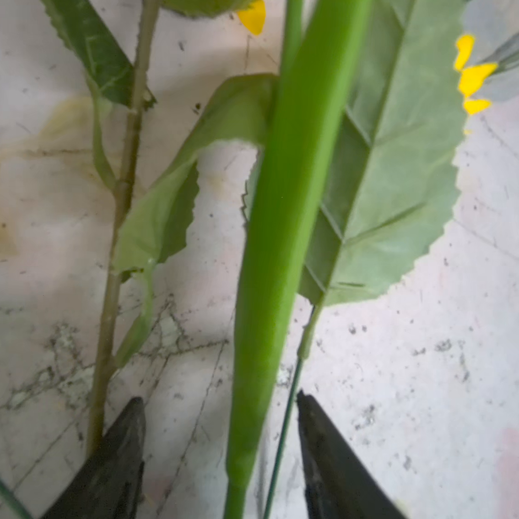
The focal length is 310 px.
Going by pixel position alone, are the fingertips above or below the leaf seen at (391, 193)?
In the image, the fingertips are below the leaf seen at (391, 193).
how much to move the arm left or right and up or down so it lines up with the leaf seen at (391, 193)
Just 5.2 cm right and 5.7 cm up.
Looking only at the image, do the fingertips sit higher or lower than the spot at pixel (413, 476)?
The fingertips are higher in the image.
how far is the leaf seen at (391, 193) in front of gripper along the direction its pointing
Roughly 2.8 cm.
